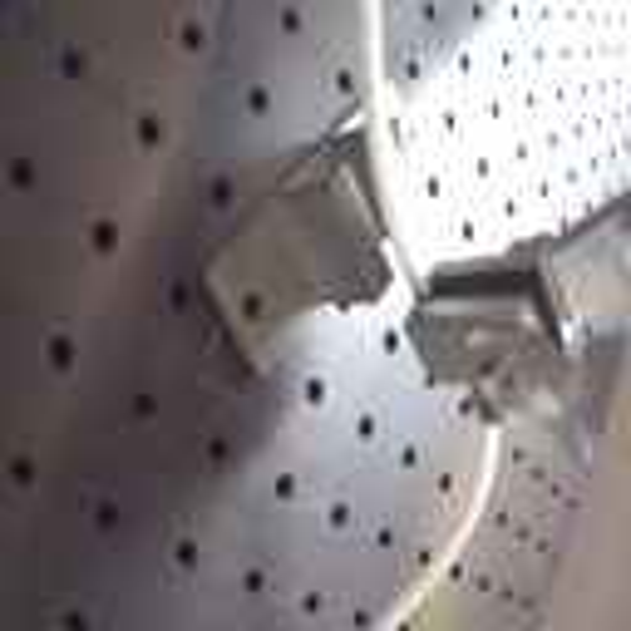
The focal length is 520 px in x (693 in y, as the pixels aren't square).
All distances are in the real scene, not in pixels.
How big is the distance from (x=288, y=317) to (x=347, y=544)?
6.5 cm

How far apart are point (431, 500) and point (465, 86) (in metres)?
0.130

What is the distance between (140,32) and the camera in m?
0.126

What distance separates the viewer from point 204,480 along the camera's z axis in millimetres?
141

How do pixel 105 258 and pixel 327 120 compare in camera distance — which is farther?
pixel 327 120

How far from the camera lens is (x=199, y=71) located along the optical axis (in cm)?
13.7

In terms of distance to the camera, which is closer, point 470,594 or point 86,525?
point 86,525

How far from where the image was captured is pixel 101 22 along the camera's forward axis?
0.119 metres

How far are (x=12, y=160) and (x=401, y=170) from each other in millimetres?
128

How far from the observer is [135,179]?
12.7cm

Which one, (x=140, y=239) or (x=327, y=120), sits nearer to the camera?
(x=140, y=239)

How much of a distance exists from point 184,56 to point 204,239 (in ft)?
0.128

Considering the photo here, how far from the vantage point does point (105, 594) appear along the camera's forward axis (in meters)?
0.123

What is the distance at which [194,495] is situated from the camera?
0.139 metres

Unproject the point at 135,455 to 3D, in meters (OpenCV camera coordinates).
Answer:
(-0.049, 0.027, 0.129)

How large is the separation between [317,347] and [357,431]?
0.028 meters

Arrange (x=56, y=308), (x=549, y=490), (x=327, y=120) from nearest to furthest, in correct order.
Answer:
(x=56, y=308) → (x=327, y=120) → (x=549, y=490)

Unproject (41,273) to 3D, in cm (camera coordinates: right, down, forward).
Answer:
(-6.7, -0.8, 11.3)

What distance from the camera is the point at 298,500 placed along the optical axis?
16.0 cm

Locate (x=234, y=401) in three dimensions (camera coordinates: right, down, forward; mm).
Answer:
(-25, 18, 146)

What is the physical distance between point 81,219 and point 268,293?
0.181ft

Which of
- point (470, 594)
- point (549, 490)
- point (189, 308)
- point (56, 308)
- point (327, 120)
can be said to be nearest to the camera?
point (56, 308)

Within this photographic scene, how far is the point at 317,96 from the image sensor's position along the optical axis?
0.528ft
